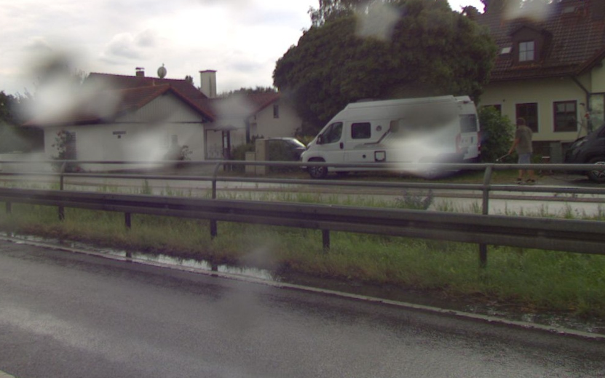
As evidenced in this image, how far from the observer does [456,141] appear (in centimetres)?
1962

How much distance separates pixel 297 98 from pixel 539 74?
11.8 m

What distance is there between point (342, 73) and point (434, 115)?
18.4ft

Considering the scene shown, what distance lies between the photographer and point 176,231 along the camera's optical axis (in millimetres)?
10366

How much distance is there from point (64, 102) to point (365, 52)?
25341mm

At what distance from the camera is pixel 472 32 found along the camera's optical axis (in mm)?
24904

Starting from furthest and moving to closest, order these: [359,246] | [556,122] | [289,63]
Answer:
[556,122], [289,63], [359,246]

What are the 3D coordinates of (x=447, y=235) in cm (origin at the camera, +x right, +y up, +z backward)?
(152, -47, -702)

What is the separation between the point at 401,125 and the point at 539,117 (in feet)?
69.0

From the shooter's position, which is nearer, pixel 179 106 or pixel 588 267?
pixel 588 267

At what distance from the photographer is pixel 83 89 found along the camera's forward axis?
39745 mm

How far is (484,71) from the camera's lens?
26131mm

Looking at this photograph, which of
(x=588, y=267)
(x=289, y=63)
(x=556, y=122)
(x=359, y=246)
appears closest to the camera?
(x=588, y=267)

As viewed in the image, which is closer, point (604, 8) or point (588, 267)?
point (588, 267)

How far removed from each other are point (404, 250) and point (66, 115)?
3132 cm

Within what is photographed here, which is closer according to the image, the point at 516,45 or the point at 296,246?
the point at 296,246

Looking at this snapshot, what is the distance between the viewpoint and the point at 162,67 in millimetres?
53750

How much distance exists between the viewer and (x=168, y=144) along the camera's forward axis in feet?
114

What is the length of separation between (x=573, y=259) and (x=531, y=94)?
25704 millimetres

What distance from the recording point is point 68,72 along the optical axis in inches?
1614

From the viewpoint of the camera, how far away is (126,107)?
32282 mm

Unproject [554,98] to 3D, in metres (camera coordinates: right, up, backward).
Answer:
(11.66, 4.22, -30.98)

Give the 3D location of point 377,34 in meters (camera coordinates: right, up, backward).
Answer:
(2.82, 5.78, -23.97)
